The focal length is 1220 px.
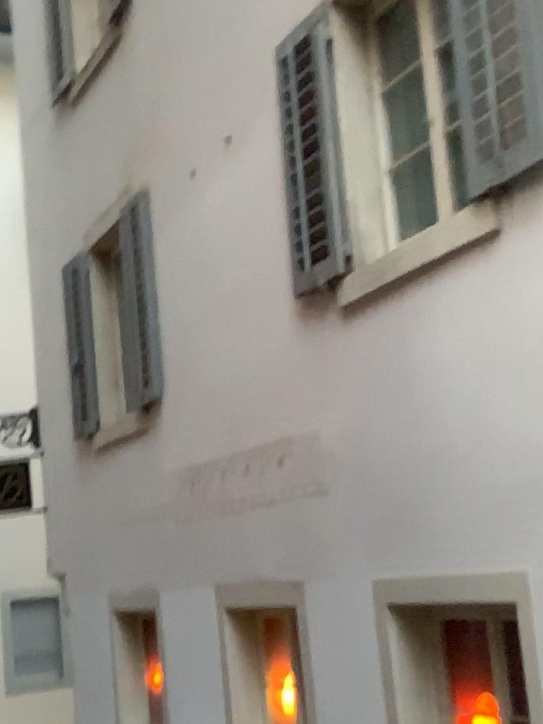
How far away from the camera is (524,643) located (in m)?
4.91

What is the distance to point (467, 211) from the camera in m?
5.05

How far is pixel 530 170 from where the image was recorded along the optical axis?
4.73 meters

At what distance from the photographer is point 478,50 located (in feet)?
16.3

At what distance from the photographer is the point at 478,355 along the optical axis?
5032 millimetres
